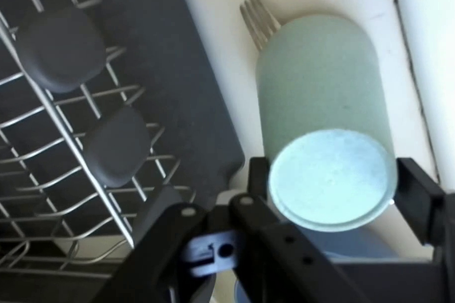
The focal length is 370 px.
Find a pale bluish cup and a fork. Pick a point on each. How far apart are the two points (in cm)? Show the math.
Pale bluish cup: pixel (328, 144), depth ≈ 14.0 cm
Fork: pixel (261, 23), depth ≈ 26.9 cm
Gap in the image plane ≈ 9.1 cm
Depth gap = 26.9 - 14.0 = 12.9 cm
Straight-line distance = √(gap in the image plane² + depth gap²) = √(9.1² + 12.9²) = 15.8 cm
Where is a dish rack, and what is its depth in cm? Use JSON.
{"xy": [31, 268], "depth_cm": 41.5}
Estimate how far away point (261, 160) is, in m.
0.157
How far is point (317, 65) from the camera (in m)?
0.161
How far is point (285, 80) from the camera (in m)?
0.162
